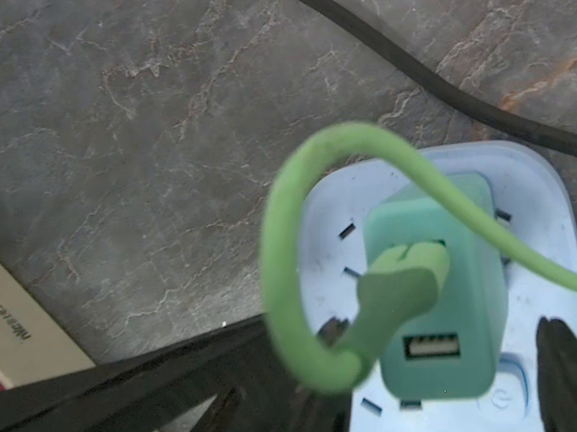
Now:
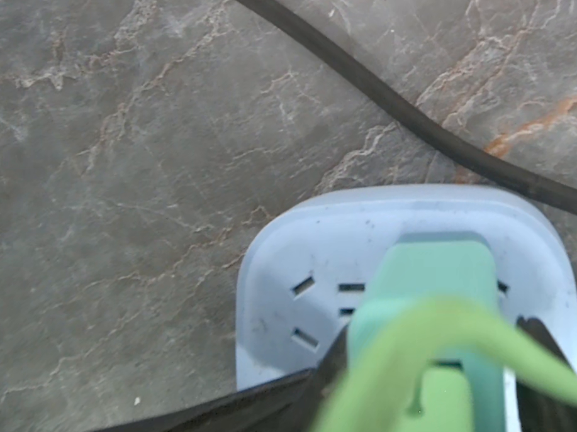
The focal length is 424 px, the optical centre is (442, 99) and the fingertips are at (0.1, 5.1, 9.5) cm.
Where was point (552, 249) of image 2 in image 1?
[548, 183]
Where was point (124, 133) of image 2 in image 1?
[206, 109]
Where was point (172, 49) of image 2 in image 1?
[239, 38]
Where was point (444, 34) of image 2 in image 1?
[458, 9]
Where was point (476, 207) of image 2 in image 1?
[480, 152]
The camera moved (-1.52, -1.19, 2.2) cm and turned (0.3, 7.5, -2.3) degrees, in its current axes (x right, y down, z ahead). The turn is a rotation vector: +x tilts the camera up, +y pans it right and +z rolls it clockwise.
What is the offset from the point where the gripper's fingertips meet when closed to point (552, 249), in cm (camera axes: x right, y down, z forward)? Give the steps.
In image 1: (548, 183)
Lens distortion: small
Without the rotation = (548, 183) rotated by (-0.3, -7.5, 2.3) degrees = (487, 186)
Shift in x = 487 − 552 = -65 px
Pixels from centre = 487 − 442 = 45 px
Depth = (focal length × move right − pixels from centre × move ahead) / shift = (424 × (-1.52) − 45 × 2.2) / (-65) = (-644.48 − 99) / (-65) = -743.48 / (-65) = 11.4 cm
Right of the camera ≈ 3.0 cm
Down from the camera ≈ 3.8 cm
From the fingertips = (right, down, depth) − fingertips = (3.0, 3.8, 11.4) − (0.1, 5.1, 9.5) = (2.9, -1.3, 1.9) cm
Between the fingers? no
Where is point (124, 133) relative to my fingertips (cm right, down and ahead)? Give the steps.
In image 1: (206, 109)
Lens distortion: small
Without the rotation = (206, 109) rotated by (-0.3, -7.5, 2.3) degrees = (127, 101)
Shift in y = 101 − 133 = -32 px
Pixels from centre = 101 − 99 = 2 px
Depth = (focal length × move down − pixels from centre × move ahead) / shift = (424 × (-1.19) − 2 × 2.2) / (-32) = (-504.56 − 4.4) / (-32) = -508.96 / (-32) = 15.9 cm
Right of the camera = (x − centre x) × depth / focal length = (124 − 442) × 15.9 / 424 = -11.9 cm
Down from the camera = (y − centre y) × depth / focal length = (133 − 99) × 15.9 / 424 = 1.3 cm
From the fingertips = (right, down, depth) − fingertips = (-11.9, 1.3, 15.9) − (0.1, 5.1, 9.5) = (-12.0, -3.8, 6.4) cm
Between the fingers? no
